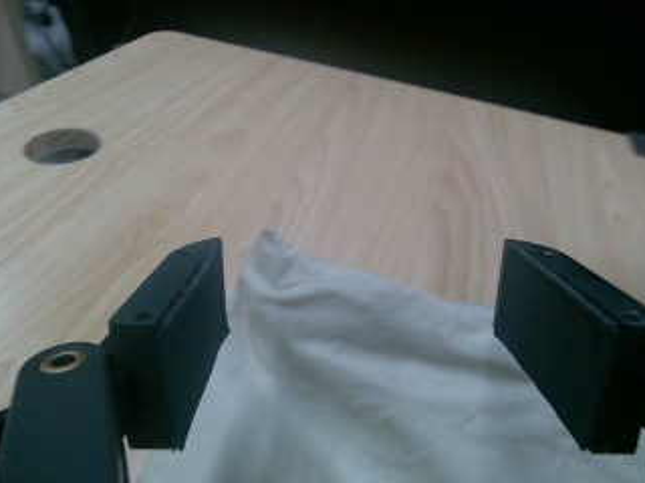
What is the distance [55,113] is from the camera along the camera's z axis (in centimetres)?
34.1

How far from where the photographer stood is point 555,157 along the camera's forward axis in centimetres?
37.4

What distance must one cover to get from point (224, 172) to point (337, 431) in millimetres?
196

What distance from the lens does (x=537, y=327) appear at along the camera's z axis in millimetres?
87

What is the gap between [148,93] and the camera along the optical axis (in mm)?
382

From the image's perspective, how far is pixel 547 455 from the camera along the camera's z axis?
0.580ft

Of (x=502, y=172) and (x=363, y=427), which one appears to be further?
(x=502, y=172)

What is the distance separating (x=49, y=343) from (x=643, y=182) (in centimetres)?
43.3

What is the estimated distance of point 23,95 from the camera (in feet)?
1.171

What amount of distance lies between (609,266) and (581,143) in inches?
6.88

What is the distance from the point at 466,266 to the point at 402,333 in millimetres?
82

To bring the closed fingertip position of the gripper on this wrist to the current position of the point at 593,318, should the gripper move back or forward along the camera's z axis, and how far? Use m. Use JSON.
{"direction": "back", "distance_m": 0.043}

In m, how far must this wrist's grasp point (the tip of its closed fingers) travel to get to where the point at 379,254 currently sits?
0.148

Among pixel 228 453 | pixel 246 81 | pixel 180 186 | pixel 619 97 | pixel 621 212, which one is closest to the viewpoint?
pixel 228 453

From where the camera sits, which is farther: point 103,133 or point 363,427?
point 103,133

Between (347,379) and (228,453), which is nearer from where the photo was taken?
(228,453)

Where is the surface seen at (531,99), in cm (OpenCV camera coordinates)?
(25.3, -17.2, 52.8)

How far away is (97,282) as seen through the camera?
8.77 inches

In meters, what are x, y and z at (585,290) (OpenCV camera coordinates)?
(0.046, 0.009, 0.076)

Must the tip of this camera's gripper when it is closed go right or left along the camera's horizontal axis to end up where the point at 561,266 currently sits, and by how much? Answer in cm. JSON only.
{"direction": "right", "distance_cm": 3.8}

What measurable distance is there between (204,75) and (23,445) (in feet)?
1.392

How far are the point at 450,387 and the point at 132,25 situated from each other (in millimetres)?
1474

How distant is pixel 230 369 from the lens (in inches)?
7.33

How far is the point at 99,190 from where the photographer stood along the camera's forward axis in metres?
0.277

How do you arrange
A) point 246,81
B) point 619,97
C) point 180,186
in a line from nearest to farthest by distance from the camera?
point 180,186 → point 246,81 → point 619,97

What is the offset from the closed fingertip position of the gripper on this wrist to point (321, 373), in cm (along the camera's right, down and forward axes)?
(-1.0, 4.9, 7.4)

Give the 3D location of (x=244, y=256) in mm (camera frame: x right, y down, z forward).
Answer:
(-44, 9, 247)
